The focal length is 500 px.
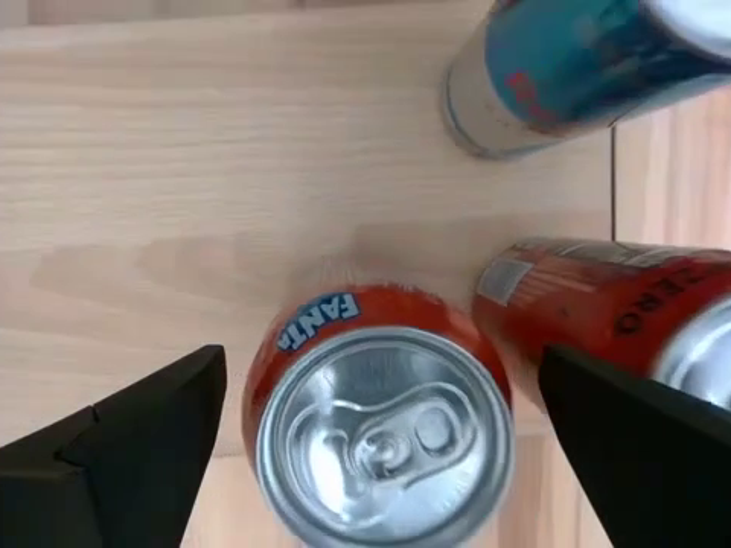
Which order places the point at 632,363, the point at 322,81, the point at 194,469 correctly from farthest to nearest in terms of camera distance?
the point at 322,81 → the point at 632,363 → the point at 194,469

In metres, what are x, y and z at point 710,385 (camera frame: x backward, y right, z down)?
(-0.108, 0.073, 0.024)

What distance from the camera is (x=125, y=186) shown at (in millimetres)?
213

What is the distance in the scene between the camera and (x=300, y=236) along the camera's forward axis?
8.65 inches

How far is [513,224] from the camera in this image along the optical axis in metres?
0.226

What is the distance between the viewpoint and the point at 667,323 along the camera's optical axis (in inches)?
4.30

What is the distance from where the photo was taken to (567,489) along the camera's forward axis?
0.291 metres

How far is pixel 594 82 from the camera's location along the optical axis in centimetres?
11.7

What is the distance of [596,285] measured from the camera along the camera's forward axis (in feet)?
0.439

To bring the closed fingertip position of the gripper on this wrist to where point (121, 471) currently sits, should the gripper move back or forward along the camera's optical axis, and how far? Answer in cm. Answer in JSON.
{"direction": "back", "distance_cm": 4.5}

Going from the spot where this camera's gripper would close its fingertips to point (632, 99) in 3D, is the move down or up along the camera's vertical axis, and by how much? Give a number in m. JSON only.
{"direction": "up", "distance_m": 0.060}

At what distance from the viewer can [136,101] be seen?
0.209 m

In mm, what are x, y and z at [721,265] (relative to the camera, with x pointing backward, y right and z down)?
(-116, 81, -2)

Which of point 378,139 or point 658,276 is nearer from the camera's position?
point 658,276

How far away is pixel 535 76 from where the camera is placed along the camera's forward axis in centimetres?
13.2

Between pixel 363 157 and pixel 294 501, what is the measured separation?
0.515ft

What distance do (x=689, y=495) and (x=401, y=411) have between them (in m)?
0.045

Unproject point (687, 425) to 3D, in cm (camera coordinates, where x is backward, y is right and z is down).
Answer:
(-6.9, 4.4, 2.1)

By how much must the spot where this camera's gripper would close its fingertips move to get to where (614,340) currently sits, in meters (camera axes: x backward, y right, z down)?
(-0.008, 0.052, -0.004)

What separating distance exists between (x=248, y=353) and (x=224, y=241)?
2.06 inches

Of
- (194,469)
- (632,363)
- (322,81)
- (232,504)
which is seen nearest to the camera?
(194,469)

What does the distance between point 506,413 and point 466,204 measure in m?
0.141

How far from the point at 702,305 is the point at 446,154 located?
13.2cm

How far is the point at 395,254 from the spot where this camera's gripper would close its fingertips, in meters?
0.117

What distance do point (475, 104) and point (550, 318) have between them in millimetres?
80

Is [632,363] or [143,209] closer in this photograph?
[632,363]

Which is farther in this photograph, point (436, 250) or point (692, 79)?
point (436, 250)
